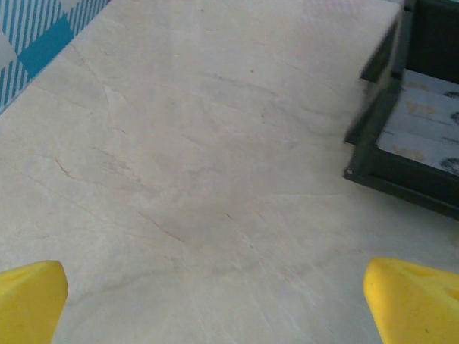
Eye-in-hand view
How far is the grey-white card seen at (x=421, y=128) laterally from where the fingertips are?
189 mm right.

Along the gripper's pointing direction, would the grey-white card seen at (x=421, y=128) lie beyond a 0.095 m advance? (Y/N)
Y.

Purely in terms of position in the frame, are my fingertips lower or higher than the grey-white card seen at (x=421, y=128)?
Lower.

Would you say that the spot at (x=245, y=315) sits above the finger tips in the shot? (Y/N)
N.

